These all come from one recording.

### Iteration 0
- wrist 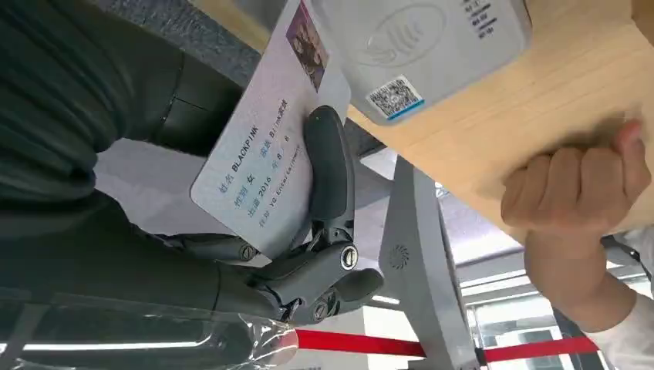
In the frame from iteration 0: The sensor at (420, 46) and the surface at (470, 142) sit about 0.143 m from each other.

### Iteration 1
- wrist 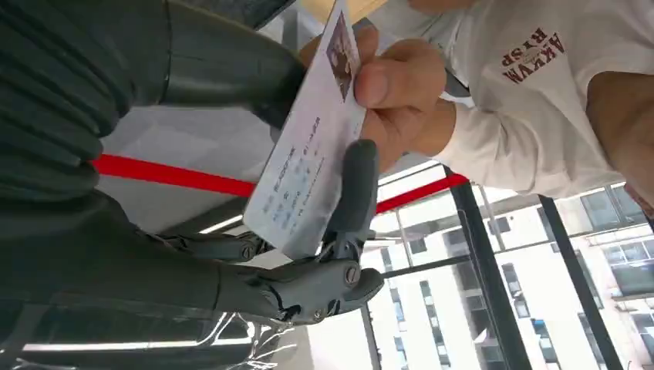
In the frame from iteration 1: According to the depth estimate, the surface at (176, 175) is 0.775 m from the camera.
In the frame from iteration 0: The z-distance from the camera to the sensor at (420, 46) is 0.148 m.
